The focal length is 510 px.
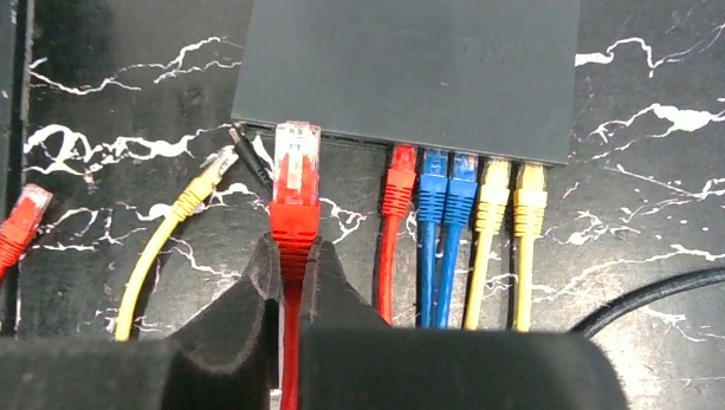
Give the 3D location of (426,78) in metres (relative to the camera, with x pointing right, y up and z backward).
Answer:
(0.030, 0.060, -0.244)

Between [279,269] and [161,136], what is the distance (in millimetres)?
175

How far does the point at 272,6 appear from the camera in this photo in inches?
9.74

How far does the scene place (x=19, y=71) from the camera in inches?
10.52

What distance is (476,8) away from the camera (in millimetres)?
249

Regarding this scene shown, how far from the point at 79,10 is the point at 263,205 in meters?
0.15

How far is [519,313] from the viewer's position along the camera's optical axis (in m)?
0.24

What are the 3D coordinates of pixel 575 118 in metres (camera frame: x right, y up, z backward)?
(0.108, 0.044, -0.269)

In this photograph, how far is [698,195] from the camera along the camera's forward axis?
26.4 centimetres

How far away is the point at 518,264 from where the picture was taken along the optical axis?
247mm

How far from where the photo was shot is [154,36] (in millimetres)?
271

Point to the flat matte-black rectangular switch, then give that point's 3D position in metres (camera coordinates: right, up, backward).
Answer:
[416,44], at (0.026, 0.077, -0.246)

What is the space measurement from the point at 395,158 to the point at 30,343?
21.8cm

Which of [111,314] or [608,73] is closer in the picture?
[111,314]

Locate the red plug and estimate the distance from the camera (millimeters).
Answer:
(297, 168), 137 millimeters

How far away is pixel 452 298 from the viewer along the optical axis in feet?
0.83

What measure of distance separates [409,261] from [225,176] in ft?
0.34

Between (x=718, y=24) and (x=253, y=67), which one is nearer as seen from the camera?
(x=253, y=67)
